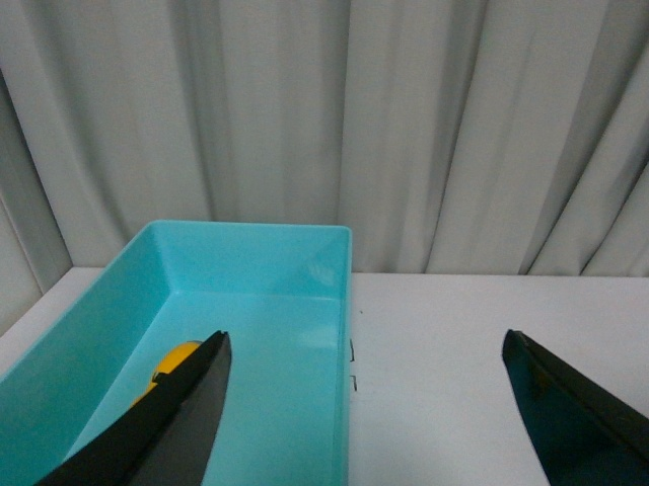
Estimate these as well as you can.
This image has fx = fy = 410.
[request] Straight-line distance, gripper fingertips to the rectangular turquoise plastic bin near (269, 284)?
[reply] 418 mm
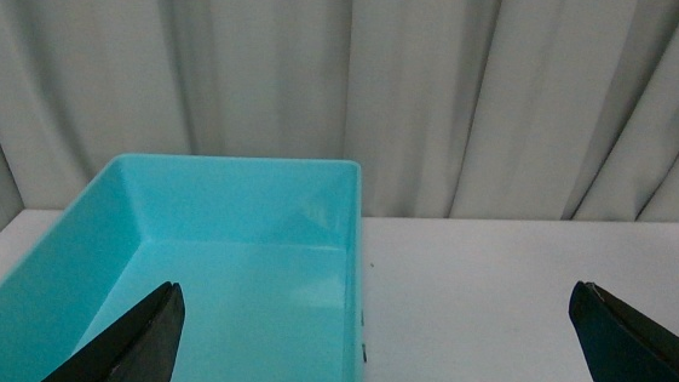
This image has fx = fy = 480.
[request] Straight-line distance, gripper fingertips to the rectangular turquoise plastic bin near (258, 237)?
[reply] 419 mm
